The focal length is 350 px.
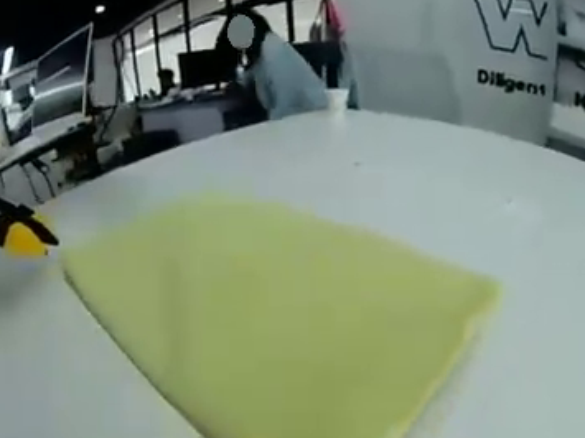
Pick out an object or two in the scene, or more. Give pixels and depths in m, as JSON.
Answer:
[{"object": "paper cup", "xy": [336, 97], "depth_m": 1.007}]

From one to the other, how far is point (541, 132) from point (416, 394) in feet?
8.449

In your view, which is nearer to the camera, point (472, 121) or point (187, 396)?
point (187, 396)

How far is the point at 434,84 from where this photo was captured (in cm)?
125.7

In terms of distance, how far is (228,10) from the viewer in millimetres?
4148

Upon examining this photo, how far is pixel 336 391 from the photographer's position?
0.166m

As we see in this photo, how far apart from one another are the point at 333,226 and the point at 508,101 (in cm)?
246.2

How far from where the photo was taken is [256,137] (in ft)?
2.619

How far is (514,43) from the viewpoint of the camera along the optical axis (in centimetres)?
188.6

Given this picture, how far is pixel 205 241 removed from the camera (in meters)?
0.334

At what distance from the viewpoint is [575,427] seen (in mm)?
119

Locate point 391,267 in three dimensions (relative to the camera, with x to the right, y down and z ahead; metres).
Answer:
(0.078, 0.037, 0.266)

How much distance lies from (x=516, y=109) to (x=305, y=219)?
8.049ft

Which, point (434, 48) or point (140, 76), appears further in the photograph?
point (140, 76)

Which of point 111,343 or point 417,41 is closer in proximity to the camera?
point 111,343

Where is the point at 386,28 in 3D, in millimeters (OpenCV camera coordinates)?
(702, -1537, 2393)

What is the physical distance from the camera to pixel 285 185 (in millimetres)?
469

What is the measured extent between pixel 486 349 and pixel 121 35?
25.340 ft
